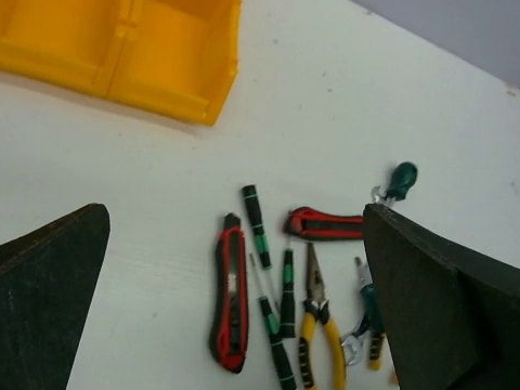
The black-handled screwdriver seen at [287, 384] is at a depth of 43.1cm.
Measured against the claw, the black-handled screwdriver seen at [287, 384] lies right.
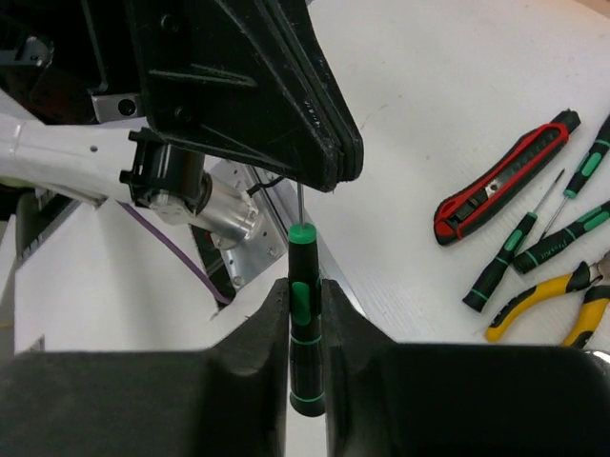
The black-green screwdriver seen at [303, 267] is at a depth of 13.7cm.
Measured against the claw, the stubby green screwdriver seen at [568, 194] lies right.
